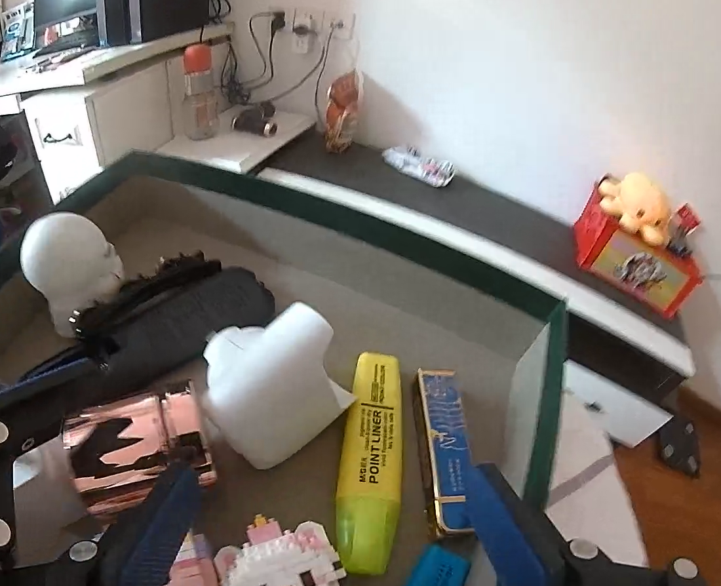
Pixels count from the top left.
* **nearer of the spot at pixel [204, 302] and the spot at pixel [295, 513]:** the spot at pixel [295, 513]
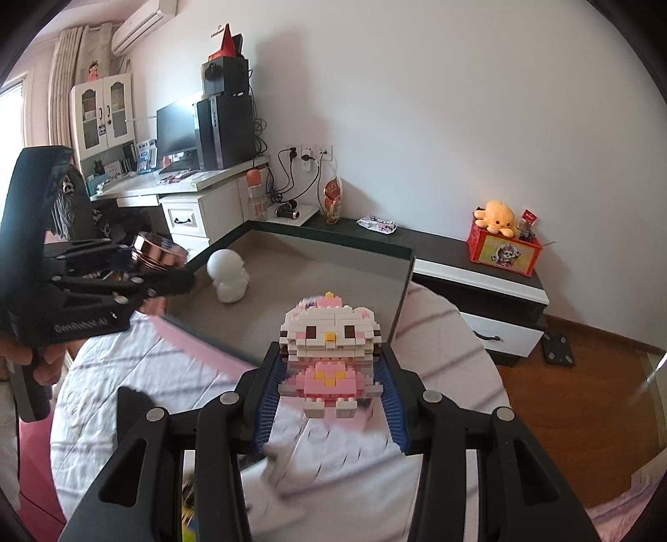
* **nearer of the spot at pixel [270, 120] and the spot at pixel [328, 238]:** the spot at pixel [328, 238]
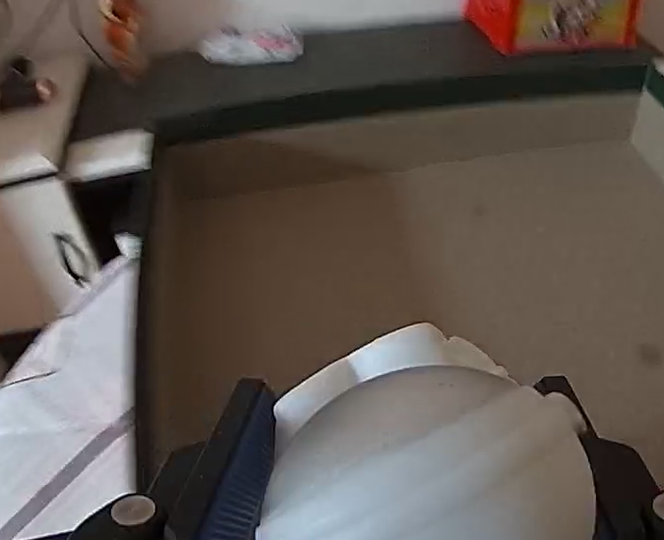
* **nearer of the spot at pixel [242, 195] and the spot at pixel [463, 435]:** the spot at pixel [463, 435]
